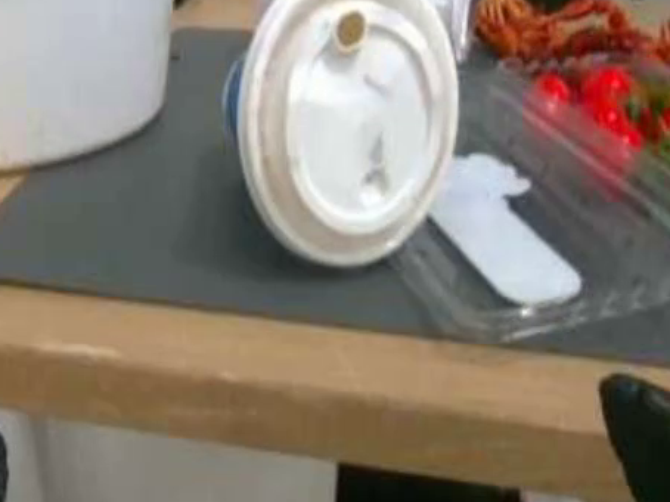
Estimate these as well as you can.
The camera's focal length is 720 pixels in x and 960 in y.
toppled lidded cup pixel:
(343, 112)
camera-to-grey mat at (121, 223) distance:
328 millimeters
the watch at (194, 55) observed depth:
Not in the image
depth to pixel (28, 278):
283 millimeters
